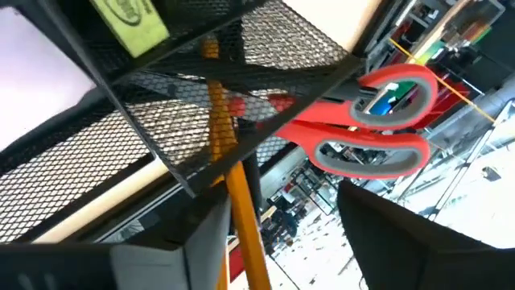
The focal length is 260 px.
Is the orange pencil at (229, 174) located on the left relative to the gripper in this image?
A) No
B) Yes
B
